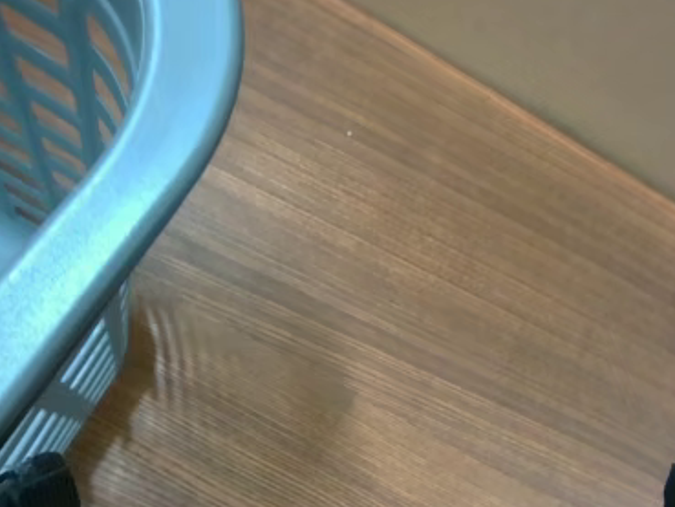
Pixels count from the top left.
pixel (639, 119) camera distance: 45.1 cm
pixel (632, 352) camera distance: 43.8 cm
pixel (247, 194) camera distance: 42.1 cm
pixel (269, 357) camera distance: 38.4 cm
